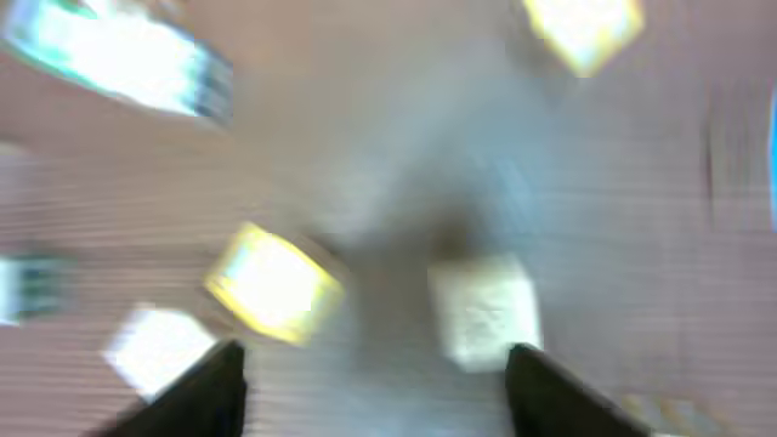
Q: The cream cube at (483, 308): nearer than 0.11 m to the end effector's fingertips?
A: Yes.
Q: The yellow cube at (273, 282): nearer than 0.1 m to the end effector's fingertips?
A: Yes.
